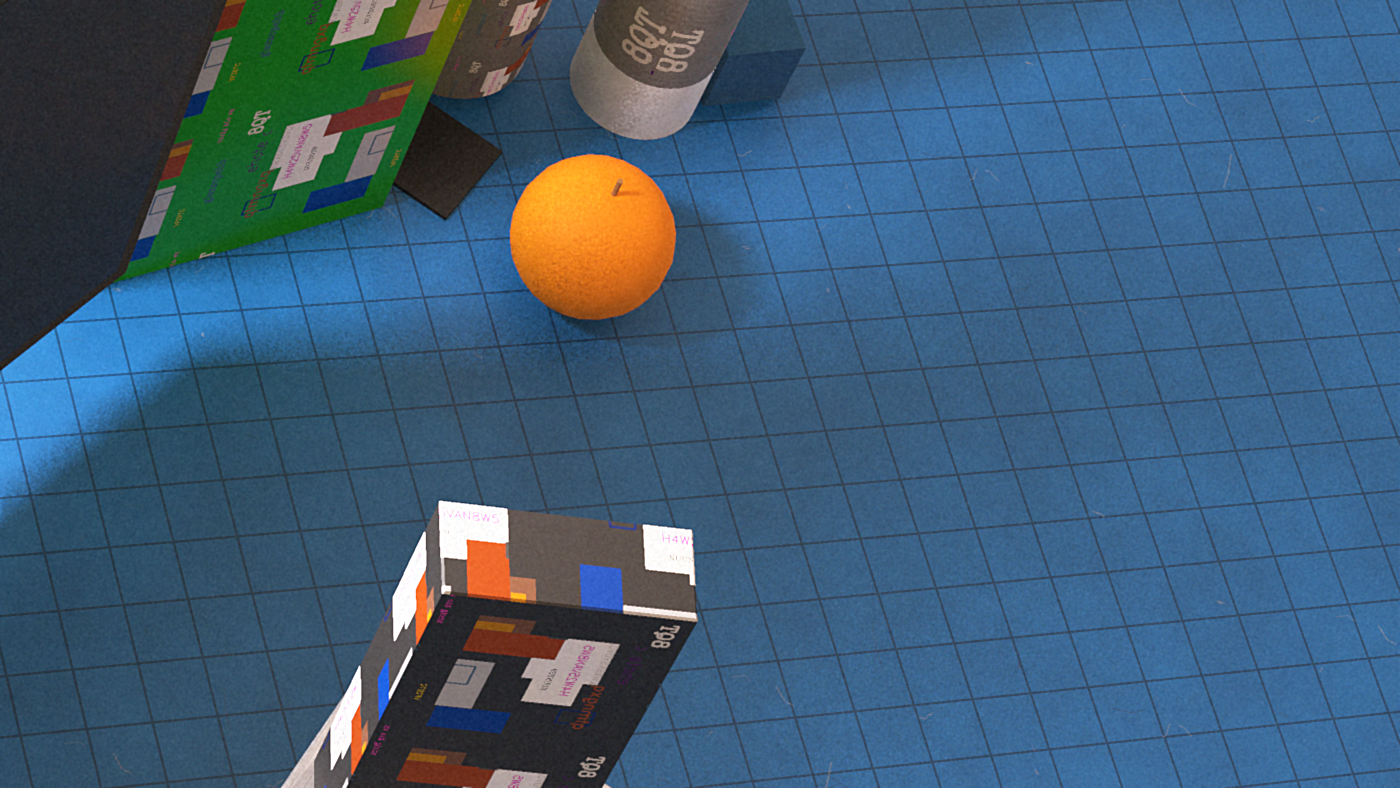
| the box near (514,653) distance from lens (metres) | 1.88 |
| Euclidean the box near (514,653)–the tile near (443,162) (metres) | 0.61 |
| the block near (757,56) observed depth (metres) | 2.50 |
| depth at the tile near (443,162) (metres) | 2.46 |
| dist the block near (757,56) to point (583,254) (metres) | 0.17 |
